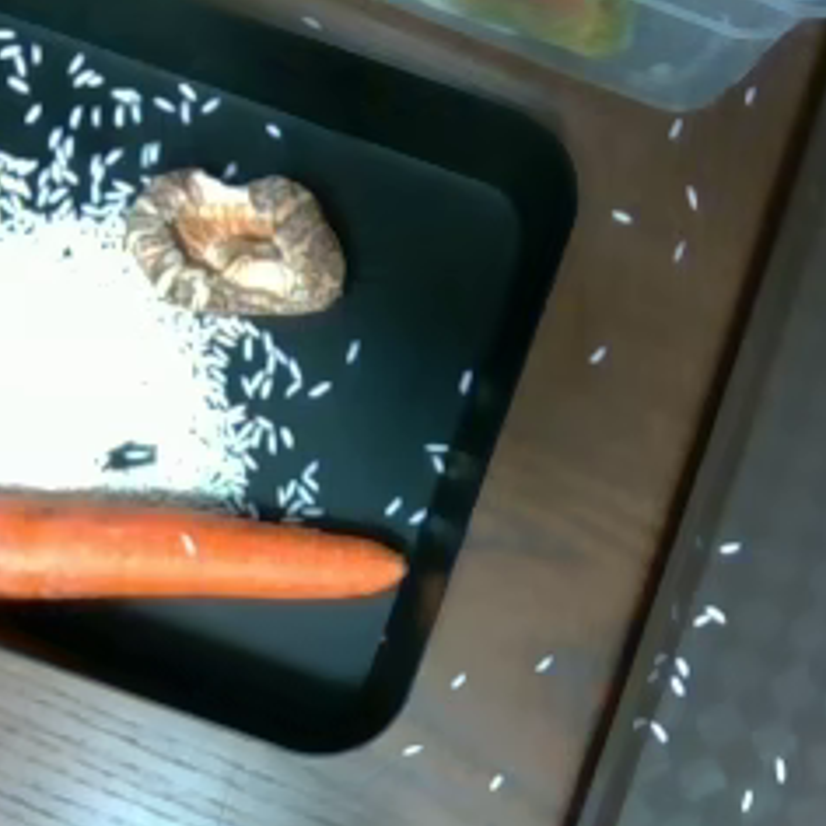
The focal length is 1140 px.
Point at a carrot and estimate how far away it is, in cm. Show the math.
Pixel: (5, 544)
Endpoints: (158, 595), (159, 507)
Size in pixels = √((159 − 158)² + (595 − 507)²) = 88 px
Actual size ≈ 2.5 cm
Distance = focal length × actual size / size in pixels = 1140 × 2.5 / 88 = 32.4 cm
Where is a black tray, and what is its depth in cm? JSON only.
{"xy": [435, 169], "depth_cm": 34.9}
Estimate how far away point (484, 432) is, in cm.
34.6
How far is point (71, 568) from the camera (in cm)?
32.1
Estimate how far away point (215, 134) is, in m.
0.348
